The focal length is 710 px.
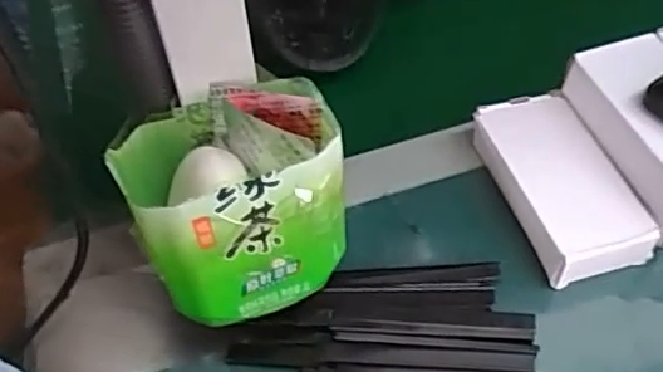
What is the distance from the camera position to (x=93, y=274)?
1.439 ft

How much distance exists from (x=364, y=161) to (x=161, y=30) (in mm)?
205

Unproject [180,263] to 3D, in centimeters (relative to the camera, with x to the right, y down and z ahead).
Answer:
(-7.1, 3.6, 33.4)

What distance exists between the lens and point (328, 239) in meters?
0.362

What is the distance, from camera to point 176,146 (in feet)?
1.245

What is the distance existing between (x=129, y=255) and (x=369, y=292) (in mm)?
158

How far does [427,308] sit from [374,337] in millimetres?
36

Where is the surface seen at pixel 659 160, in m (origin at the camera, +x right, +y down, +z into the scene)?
(0.189, -0.015, 0.409)

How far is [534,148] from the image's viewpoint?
1.644 feet

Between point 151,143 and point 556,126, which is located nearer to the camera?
point 151,143

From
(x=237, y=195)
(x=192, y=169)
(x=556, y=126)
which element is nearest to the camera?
(x=237, y=195)

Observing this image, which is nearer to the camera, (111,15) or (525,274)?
(111,15)

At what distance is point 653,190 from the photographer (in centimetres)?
41.9

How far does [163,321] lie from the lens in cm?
42.8

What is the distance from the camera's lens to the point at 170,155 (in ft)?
1.252

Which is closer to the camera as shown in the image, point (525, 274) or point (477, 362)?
point (477, 362)

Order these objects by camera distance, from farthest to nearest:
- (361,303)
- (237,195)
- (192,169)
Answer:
(361,303) > (192,169) > (237,195)

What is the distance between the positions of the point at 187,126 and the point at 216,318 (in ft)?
0.331

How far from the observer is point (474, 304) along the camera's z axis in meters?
0.413

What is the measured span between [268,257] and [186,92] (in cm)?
9.2

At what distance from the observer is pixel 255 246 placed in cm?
34.2

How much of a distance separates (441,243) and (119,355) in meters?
0.204

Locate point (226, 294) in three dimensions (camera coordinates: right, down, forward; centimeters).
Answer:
(-5.2, 5.4, 35.5)
